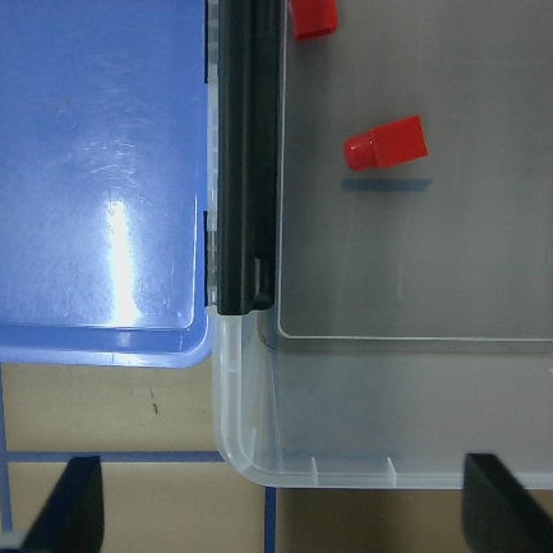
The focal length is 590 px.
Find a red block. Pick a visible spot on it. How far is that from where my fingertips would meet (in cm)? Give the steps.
Where the fingertips would meet: at (286, 461), depth ≈ 16.0 cm
Red block: at (395, 143), depth ≈ 43.7 cm
Forward = object depth − fingertip depth = 43.7 − 16.0 = 27.7 cm
Right of the fingertips ≈ 10.1 cm
Down from the fingertips ≈ -13.4 cm
Total distance = √(forward² + right² + down²) = √(27.7² + 10.1² + (-13.4)²) = 32.4 cm
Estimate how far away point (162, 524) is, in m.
0.529
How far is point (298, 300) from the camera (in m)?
0.495
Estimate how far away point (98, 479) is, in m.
0.141
